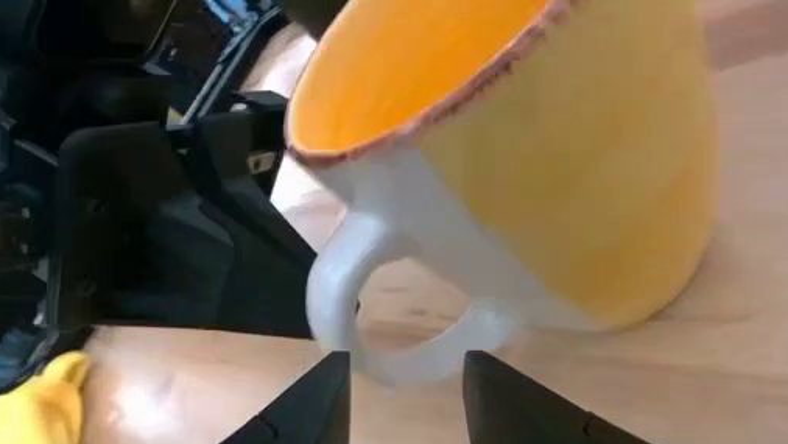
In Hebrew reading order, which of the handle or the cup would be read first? the cup
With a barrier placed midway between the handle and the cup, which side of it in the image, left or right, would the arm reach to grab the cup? right
